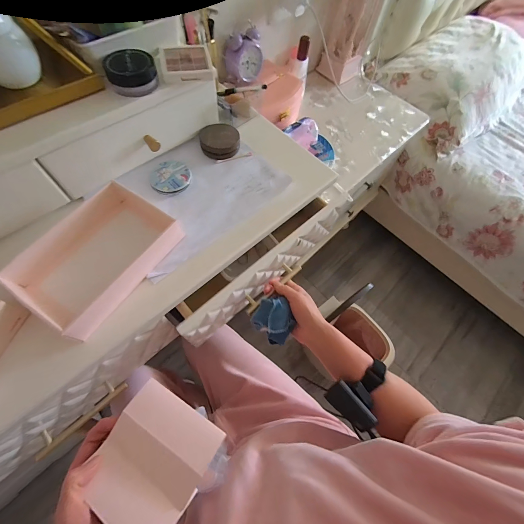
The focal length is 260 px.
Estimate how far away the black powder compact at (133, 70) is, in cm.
38.8
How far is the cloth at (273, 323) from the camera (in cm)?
44.9
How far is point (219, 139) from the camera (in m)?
0.487
